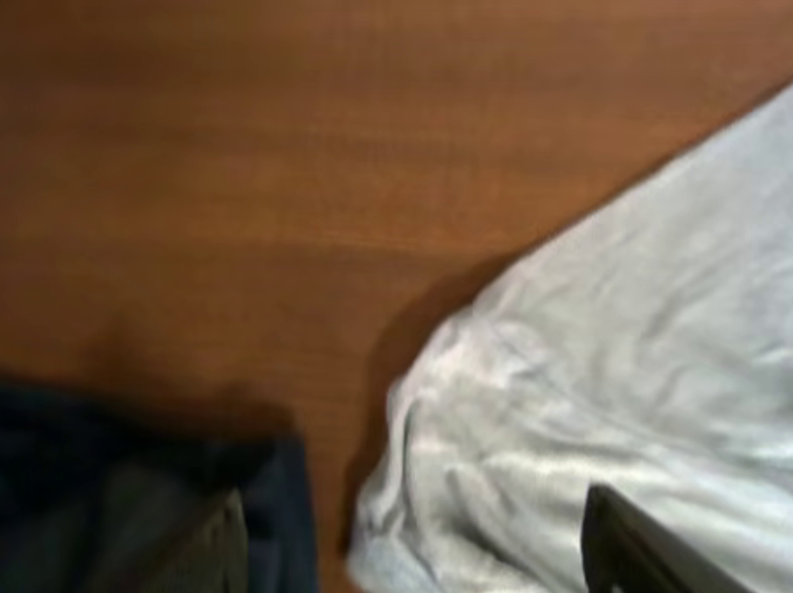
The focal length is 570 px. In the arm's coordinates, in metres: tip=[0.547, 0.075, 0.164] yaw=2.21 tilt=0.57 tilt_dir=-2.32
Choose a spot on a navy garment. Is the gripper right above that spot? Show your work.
Navy garment: pixel (21, 488)
Spot straight below the gripper: (459, 427)
Offset right in the picture ≈ -0.179 m
Offset up in the picture ≈ -0.024 m
Picture right, in the arm's axes = (cos(yaw), sin(yaw)) = (cos(2.21), sin(2.21)) = (-0.597, 0.803)
Picture up, in the arm's axes = (-sin(yaw), cos(yaw)) = (-0.803, -0.597)
Move = offset right × picture right + offset up × picture up = -0.179 × (-0.597, 0.803) + (-0.024) × (-0.803, -0.597) = (0.126, -0.129) m
New position = tip + move = (0.547, 0.075) + (0.126, -0.129) = (0.673, -0.054) m
Distance to move = √(0.126² + (-0.129)²) = 0.180 m
Lined up (within 0.02 m)? 0.180 ≥ 0.02, so no
